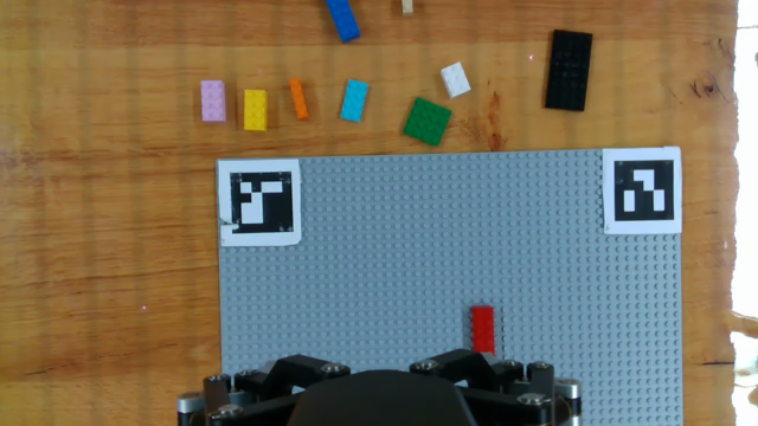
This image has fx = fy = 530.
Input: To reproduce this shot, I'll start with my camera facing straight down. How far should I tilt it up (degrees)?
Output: approx. 1°
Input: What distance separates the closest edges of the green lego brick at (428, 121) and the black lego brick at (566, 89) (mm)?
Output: approx. 77 mm
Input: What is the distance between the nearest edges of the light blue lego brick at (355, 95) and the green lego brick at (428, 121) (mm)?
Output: approx. 36 mm
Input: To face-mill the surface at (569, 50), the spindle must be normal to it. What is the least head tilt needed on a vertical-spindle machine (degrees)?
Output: approx. 1°
